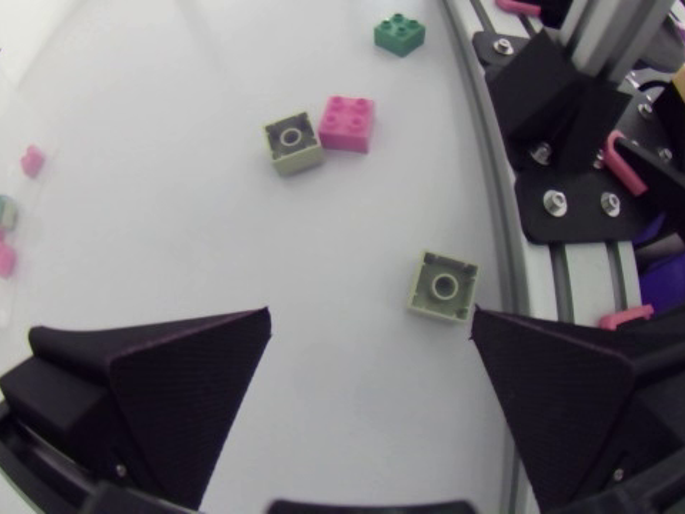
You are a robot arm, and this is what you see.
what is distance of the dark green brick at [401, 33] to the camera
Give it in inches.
8.2 inches, roughly.
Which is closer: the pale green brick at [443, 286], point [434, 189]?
the pale green brick at [443, 286]
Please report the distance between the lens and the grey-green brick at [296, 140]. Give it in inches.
Its depth is about 7.9 inches.
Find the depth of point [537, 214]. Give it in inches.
Its depth is about 5.4 inches.
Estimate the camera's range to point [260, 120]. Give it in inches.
Roughly 8.7 inches from the viewpoint.
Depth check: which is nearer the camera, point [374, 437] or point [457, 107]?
Point [374, 437] is in front.
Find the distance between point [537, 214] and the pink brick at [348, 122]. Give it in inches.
Somewhere around 4.8 inches.
